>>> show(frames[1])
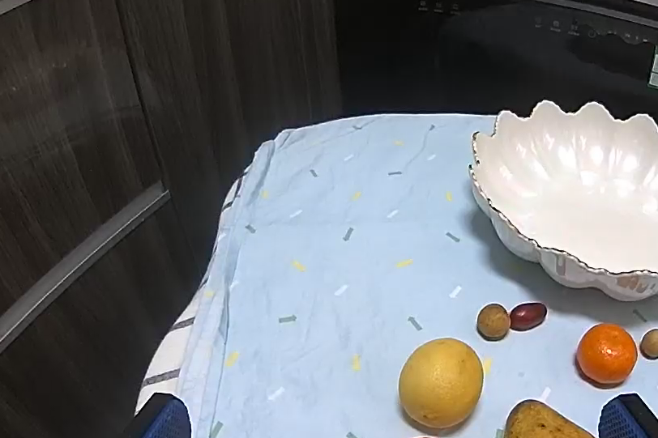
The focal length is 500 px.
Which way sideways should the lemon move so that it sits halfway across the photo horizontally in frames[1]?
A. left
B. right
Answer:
A.
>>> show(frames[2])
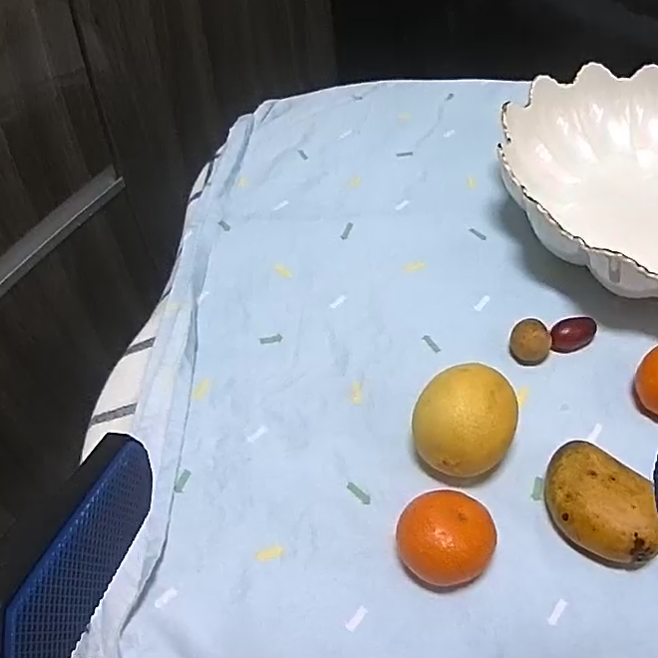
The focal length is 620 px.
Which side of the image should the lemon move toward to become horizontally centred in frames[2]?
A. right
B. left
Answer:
B.
